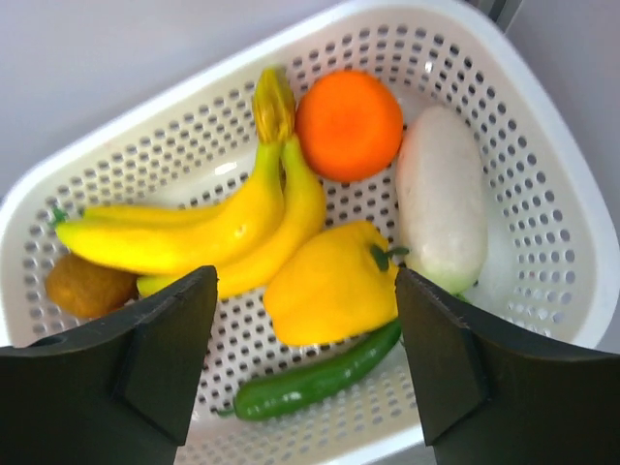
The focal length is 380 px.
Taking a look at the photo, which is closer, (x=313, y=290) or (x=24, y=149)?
(x=313, y=290)

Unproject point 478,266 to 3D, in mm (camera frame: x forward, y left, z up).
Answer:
(234, -103, -22)

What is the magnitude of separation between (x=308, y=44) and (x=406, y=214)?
12.5 centimetres

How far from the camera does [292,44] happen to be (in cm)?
23.3

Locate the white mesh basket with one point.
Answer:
(542, 194)

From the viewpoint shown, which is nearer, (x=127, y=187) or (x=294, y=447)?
(x=294, y=447)

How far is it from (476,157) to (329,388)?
0.180 meters

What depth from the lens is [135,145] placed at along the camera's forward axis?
25.8cm

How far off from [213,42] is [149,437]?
0.747 ft

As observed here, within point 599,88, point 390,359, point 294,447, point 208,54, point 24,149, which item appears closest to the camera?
point 599,88

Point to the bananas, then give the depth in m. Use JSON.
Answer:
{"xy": [213, 228], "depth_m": 0.243}

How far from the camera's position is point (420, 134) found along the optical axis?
251 millimetres

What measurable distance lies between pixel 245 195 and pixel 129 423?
171mm

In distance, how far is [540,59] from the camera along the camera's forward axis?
216 millimetres

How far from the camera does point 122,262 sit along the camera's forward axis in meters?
0.247

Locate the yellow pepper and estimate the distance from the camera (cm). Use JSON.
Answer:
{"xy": [329, 286], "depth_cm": 22.3}

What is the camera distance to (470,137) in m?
0.246

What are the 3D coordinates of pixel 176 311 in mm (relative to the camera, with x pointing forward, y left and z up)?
(107, 38, -22)

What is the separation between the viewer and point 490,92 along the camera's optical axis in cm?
22.6

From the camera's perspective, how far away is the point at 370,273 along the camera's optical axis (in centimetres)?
22.3

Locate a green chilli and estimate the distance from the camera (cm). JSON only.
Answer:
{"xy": [310, 380], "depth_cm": 26.0}
